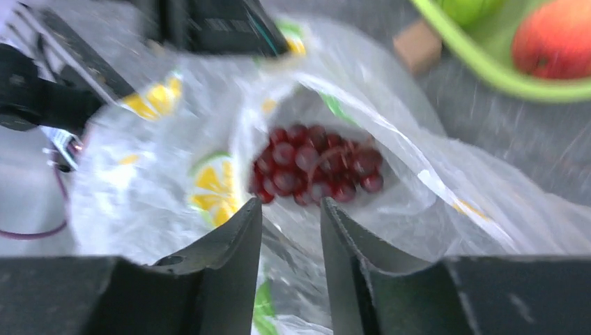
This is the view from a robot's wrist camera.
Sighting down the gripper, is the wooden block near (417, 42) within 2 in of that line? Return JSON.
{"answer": false}
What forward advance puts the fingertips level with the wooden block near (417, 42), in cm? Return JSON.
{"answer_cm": 16.9}
